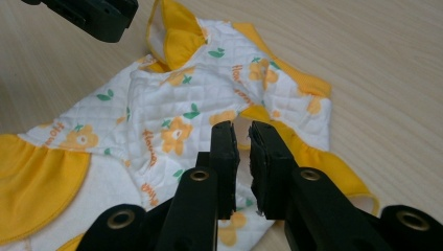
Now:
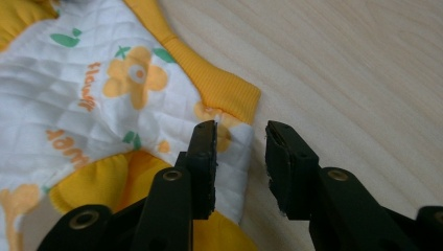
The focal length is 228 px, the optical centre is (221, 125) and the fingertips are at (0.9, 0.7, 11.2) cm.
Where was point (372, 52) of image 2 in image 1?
[398, 68]
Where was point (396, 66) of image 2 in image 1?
[416, 76]
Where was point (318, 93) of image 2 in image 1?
[367, 90]
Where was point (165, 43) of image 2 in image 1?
[274, 59]
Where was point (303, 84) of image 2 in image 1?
[356, 85]
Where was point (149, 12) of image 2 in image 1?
[260, 44]
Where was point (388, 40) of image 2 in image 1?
[408, 61]
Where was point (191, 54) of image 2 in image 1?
[288, 66]
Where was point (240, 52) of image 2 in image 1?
[313, 68]
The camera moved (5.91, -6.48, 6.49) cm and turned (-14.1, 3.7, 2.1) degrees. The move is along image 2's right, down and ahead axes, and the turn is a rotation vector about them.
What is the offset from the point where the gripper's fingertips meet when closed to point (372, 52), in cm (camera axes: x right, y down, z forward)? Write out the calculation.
In image 1: (398, 68)
Lens distortion: small
Corrected for the turn = (398, 68) rotated by (14.1, -3.7, -2.1) degrees = (388, 1)
Shift in y = 1 - 52 = -51 px
Pixels from centre = 1 - 125 = -124 px
Depth = (focal length · move down - pixels from centre · move ahead) / shift = (228 · (-6.48) - (-124) · 6.49) / (-51) = (-1477.44 - (-804.76)) / (-51) = -672.68 / (-51) = 13.2 cm
Right of the camera ≈ 8.9 cm
Down from the camera ≈ -4.2 cm
From the fingertips = (right, down, depth) - fingertips = (8.9, -4.2, 13.2) - (0.9, 0.7, 11.2) = (8.0, -4.9, 2.0) cm
Would closing now pinch that exact spot? no
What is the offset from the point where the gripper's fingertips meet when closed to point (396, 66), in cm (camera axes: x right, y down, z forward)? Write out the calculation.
In image 1: (416, 76)
Lens distortion: small
Corrected for the turn = (416, 76) rotated by (14.1, -3.7, -2.1) degrees = (405, 10)
Shift in y = 10 - 66 = -56 px
Pixels from centre = 10 - 125 = -115 px
Depth = (focal length · move down - pixels from centre · move ahead) / shift = (228 · (-6.48) - (-115) · 6.49) / (-56) = (-1477.44 - (-746.35)) / (-56) = -731.09 / (-56) = 13.1 cm
Right of the camera = (x - centre x) · depth / focal length = (396 - 221) · 13.1 / 228 = 10.1 cm
Down from the camera = (y - centre y) · depth / focal length = (66 - 125) · 13.1 / 228 = -3.4 cm
From the fingertips = (right, down, depth) - fingertips = (10.1, -3.4, 13.1) - (0.9, 0.7, 11.2) = (9.2, -4.1, 1.9) cm
Would closing now pinch that exact spot? no
